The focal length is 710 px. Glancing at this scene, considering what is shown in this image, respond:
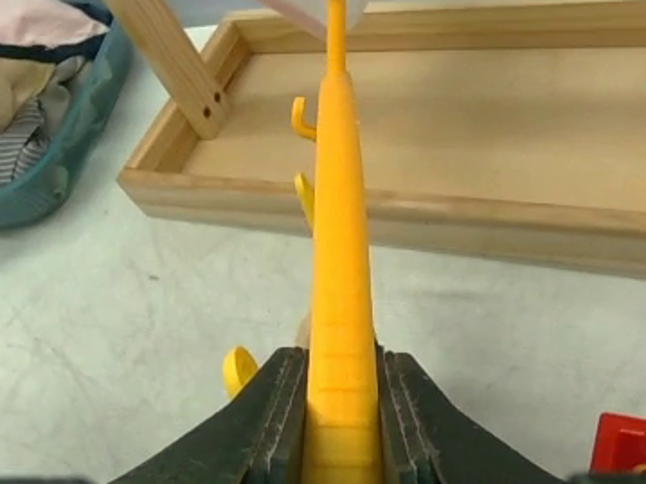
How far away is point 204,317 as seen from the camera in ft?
1.913

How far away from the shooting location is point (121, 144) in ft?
2.537

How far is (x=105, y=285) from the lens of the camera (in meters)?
0.651

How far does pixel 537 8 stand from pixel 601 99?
97mm

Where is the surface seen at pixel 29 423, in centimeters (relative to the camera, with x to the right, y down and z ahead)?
(-24.2, 15.0, 58.6)

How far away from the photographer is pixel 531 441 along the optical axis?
422mm

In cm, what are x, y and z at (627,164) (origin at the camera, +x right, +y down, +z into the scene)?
(22.1, -5.6, 50.9)

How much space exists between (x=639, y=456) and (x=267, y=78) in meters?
0.528

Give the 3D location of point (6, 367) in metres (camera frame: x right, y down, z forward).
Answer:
(-0.283, 0.113, 0.636)

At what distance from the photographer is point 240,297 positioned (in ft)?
1.905

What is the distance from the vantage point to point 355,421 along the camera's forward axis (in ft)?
0.352

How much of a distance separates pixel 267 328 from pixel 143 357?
0.112 m

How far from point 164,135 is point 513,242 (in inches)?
14.04

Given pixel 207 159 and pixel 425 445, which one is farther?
pixel 207 159

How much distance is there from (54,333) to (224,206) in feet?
0.642

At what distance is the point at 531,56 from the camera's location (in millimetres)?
611

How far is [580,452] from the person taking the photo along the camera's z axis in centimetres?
40.7

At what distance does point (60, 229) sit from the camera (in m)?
0.726

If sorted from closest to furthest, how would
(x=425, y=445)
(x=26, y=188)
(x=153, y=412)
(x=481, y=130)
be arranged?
(x=425, y=445) < (x=153, y=412) < (x=481, y=130) < (x=26, y=188)

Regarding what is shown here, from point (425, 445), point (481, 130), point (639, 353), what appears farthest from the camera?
point (481, 130)

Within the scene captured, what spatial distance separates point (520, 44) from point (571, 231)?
0.239 metres

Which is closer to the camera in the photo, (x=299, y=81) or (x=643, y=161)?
(x=643, y=161)
